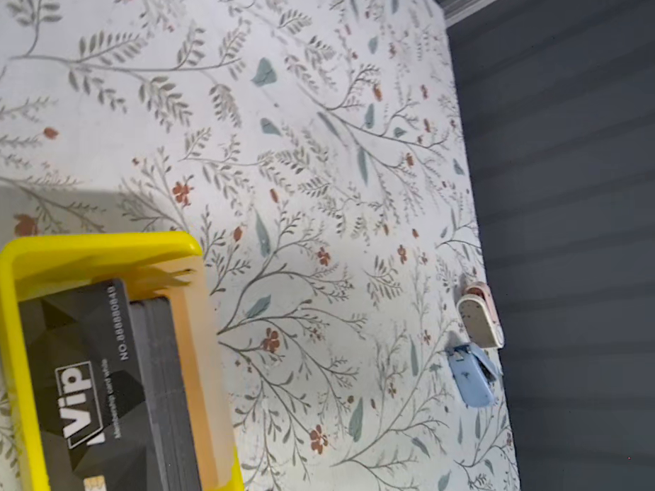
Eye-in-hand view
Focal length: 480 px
Can you tell how far the spot at (368, 274) is from the camera, in meters?
0.428
Give me the depth of the spot at (105, 475). I need it in meters.
0.163
Give the depth of the spot at (633, 329) relative to the camera. I need it in meters.
0.621
The spot at (246, 364) — depth, in meters?
0.285
Find the distance between the spot at (451, 446) and the camera. I need it in meters.
0.491
What's the depth of the spot at (581, 353) in this frame, in meters?
0.643
Could you work out the distance between the spot at (633, 329) and the spot at (213, 39), in meters?
0.544
